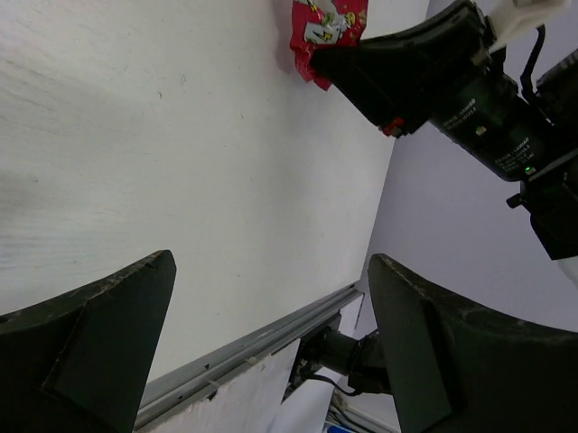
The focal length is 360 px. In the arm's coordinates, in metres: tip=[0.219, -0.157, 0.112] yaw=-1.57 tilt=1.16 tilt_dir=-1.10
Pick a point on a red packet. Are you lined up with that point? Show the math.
Red packet: at (323, 23)
Where the gripper would land if it went straight down: (112, 216)
Offset right in the image: about 0.166 m
Offset up in the image: about 0.097 m
Image right, in the arm's axes = (cos(yaw), sin(yaw)) = (cos(-1.57), sin(-1.57)) = (0.001, -1.000)
Image up, in the arm's axes = (-sin(yaw), cos(yaw)) = (1.000, 0.001)
Move = offset right * image right + offset up * image up = 0.166 * (0.001, -1.000) + 0.097 * (1.000, 0.001) = (0.097, -0.166) m
New position = tip + move = (0.219, -0.157) + (0.097, -0.166) = (0.316, -0.323) m
Distance to move = sqrt(0.097^2 + (-0.166)^2) = 0.192 m
Lined up (within 0.02 m)? 0.192 >= 0.02, so no
